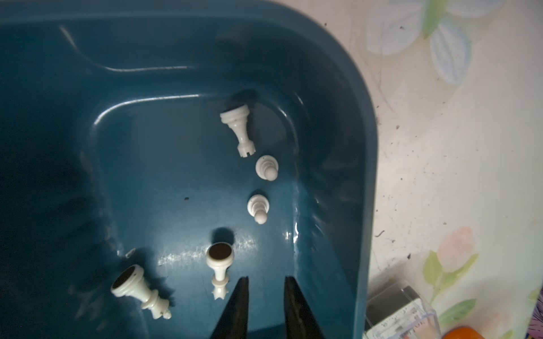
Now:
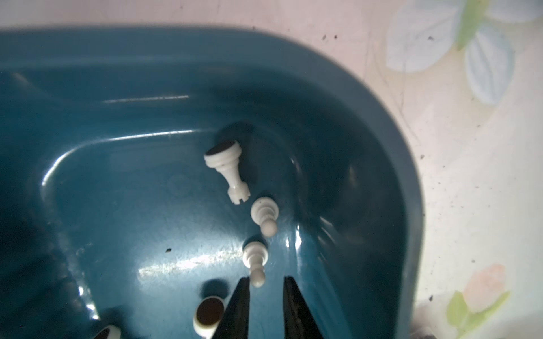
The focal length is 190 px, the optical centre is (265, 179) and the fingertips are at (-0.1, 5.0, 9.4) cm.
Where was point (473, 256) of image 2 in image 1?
[444, 218]
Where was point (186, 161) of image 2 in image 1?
[204, 120]
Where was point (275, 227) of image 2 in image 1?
[276, 175]
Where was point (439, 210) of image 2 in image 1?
[414, 175]
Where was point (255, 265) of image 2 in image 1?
[258, 208]
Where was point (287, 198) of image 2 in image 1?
[285, 157]
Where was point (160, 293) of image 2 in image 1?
[177, 238]
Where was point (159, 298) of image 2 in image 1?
[177, 242]
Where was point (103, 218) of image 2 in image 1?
[135, 168]
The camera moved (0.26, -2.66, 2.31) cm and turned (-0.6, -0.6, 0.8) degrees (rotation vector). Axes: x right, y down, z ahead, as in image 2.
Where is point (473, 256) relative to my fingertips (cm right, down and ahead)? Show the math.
Match in image 1: (444, 218)
Lens distortion: small
Without the rotation = (444, 218) rotated by (0.6, 0.6, -0.8) degrees = (448, 214)
Shift in y = 214 − 256 = -42 px
Pixels from centre = 214 − 179 = 35 px
Depth = (focal length × move down − pixels from centre × move ahead) ÷ shift = (190 × (-2.66) − 35 × 2.31) ÷ (-42) = (-505.4 − 80.85) ÷ (-42) = -586.25 ÷ (-42) = 14.0 cm
Right of the camera ≈ 15.4 cm
Down from the camera ≈ 5.3 cm
From the fingertips = (right, down, depth) − fingertips = (15.4, 5.3, 14.0) − (-0.1, 5.0, 9.4) = (15.5, 0.3, 4.6) cm
Would the fingertips close on that exact spot? no
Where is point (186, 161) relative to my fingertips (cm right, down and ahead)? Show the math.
Match in image 1: (204, 120)
Lens distortion: small, but non-square pixels can throw off triangulation
Depth ≈ 9.9 cm
Right of the camera = (x − centre x) × depth ÷ focal length = (186 − 265) × 9.9 ÷ 190 = -4.1 cm
Down from the camera = (y − centre y) × depth ÷ focal length = (161 − 179) × 9.9 ÷ 190 = -0.9 cm
From the fingertips = (right, down, depth) − fingertips = (-4.1, -0.9, 9.9) − (-0.1, 5.0, 9.4) = (-4.0, -5.9, 0.5) cm
Would the fingertips close on that exact spot? no
